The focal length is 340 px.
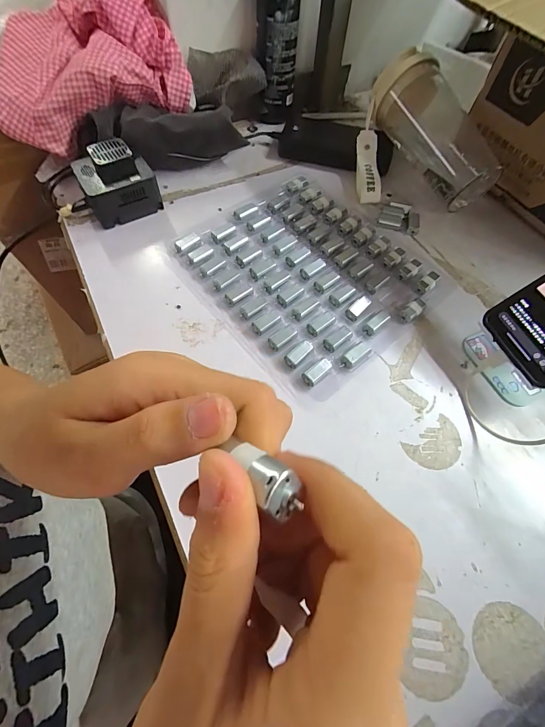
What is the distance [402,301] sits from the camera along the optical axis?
36.6cm

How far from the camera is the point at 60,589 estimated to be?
0.218 meters

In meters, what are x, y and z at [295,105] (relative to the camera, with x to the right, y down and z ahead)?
(0.035, -0.396, 0.518)

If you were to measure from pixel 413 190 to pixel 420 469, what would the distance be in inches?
14.15

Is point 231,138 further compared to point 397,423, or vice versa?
point 231,138

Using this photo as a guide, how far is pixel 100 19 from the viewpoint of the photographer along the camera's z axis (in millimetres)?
408

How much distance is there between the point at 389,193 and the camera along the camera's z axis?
0.451 meters

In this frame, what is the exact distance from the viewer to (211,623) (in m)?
0.077

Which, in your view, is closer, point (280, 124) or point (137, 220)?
point (137, 220)

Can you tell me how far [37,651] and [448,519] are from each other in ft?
0.927

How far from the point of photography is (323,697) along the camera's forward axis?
6.1cm

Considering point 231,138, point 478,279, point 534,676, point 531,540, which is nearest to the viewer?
point 534,676

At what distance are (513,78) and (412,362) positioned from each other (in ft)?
1.111

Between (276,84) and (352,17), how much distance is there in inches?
5.90

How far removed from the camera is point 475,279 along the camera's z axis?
390 millimetres

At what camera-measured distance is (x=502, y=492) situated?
0.933 feet

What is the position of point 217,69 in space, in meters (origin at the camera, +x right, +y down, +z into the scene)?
(-0.077, -0.411, 0.472)

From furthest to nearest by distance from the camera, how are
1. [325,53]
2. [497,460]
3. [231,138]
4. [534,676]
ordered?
[325,53]
[231,138]
[497,460]
[534,676]

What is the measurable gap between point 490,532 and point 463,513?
2.3 centimetres

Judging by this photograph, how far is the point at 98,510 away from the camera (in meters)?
0.299

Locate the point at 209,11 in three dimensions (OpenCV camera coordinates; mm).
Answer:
(-84, -473, 453)

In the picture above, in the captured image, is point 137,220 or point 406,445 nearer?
point 406,445

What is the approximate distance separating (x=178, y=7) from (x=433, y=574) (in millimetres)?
746
